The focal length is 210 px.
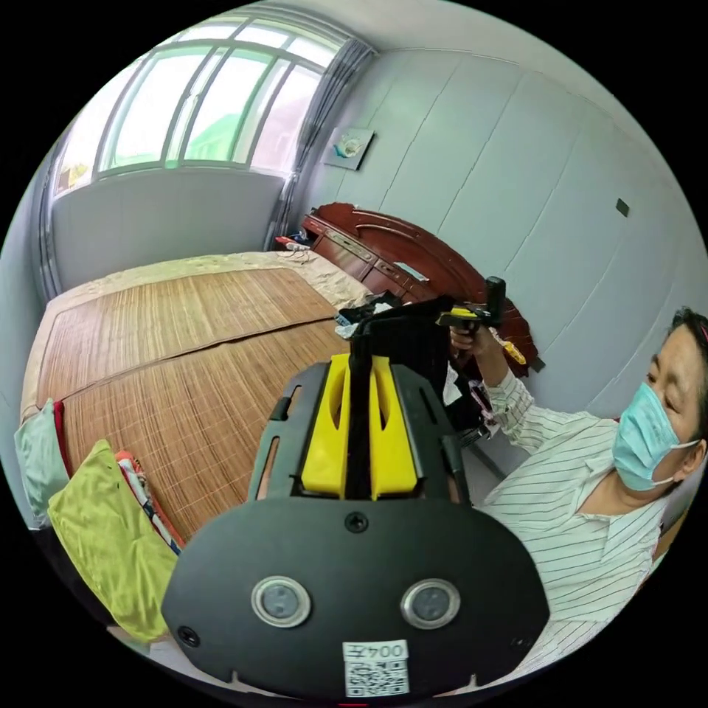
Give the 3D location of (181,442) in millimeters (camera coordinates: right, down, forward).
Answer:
(-824, 377, 722)

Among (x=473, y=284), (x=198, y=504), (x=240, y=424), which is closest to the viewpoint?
(x=198, y=504)

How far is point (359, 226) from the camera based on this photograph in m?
2.72

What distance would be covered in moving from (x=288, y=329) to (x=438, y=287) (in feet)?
5.88

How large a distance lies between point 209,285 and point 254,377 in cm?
113.1

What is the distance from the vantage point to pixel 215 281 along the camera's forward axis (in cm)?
160.9

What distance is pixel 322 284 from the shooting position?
7.624ft

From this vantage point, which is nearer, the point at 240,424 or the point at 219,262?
the point at 240,424

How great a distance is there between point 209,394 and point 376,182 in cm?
341.9

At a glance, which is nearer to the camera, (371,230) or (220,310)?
(220,310)

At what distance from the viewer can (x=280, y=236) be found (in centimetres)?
321.2

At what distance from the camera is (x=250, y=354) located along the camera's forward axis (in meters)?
1.24

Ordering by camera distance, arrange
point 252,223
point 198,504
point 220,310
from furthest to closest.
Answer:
1. point 252,223
2. point 220,310
3. point 198,504

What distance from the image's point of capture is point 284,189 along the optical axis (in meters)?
2.81

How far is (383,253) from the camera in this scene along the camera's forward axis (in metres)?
2.51

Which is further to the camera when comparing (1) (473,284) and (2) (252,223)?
(2) (252,223)

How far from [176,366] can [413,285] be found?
2351 mm

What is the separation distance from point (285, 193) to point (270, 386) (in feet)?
11.94

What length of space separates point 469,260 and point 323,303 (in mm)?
1795

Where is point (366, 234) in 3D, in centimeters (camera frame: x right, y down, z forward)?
(13.5, -185.8, 271.6)

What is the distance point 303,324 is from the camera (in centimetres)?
166.5

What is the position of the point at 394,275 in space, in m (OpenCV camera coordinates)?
(0.461, -1.052, 2.376)

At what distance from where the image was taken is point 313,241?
122.60 inches
